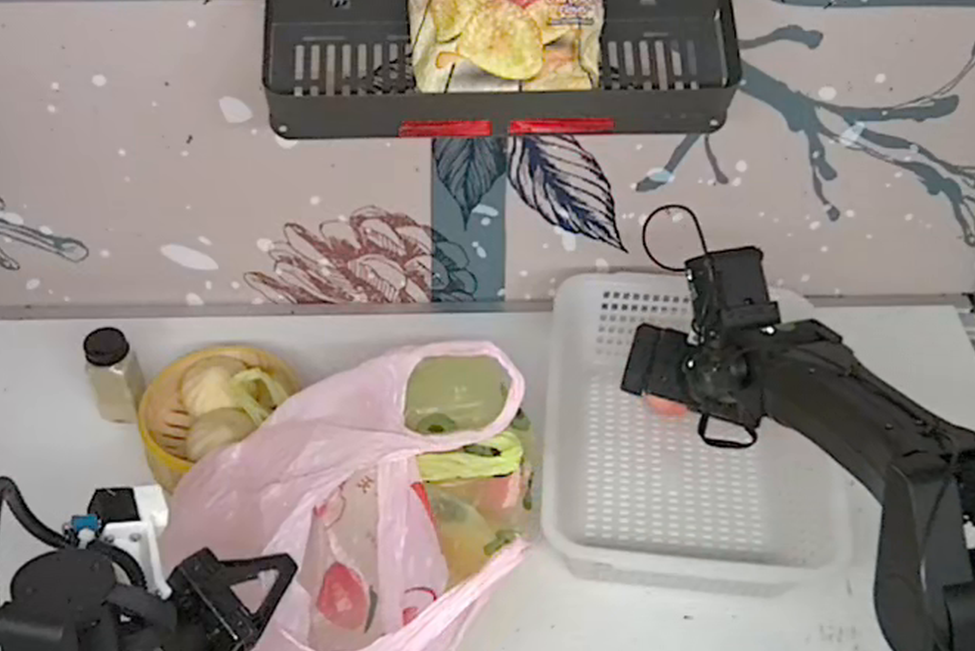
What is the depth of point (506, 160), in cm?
115.9
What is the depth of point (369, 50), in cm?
96.0
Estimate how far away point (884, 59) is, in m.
1.068
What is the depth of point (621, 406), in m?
1.142
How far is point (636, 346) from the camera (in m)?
1.013
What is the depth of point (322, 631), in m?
0.905
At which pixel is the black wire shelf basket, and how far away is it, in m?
(338, 53), 0.958 m
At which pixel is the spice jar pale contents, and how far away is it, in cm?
(109, 357), 106.3 cm
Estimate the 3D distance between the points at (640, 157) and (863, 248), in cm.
29.4
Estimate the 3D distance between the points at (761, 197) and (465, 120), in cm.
45.2
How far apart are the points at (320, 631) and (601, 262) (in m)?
0.569
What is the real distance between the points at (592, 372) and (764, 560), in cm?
27.0
